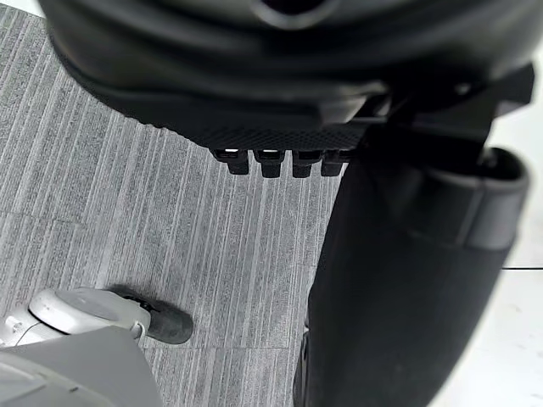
At what distance from the camera does the spot at pixel <179, 285> appear? Round it. Tell me briefly.
Roughly 59 cm.
What is the depth separation between the spot at pixel <125, 79> and the spot at pixel <260, 315>, the farther of the two? Round it. Tell me briefly.
62 cm more distance.
How far is the spot at pixel <179, 285> away from the spot at pixel <59, 269>? Round it. Tell me briefly.
About 23 cm apart.
How far is the spot at pixel <181, 297> from where the picture was taken? Round it. Tell me briefly.
The spot at pixel <181, 297> sits about 59 cm away.
So how far is the spot at pixel <125, 79> from the spot at pixel <186, 185>? Round it. Tell me briefly.
They're about 61 cm apart.
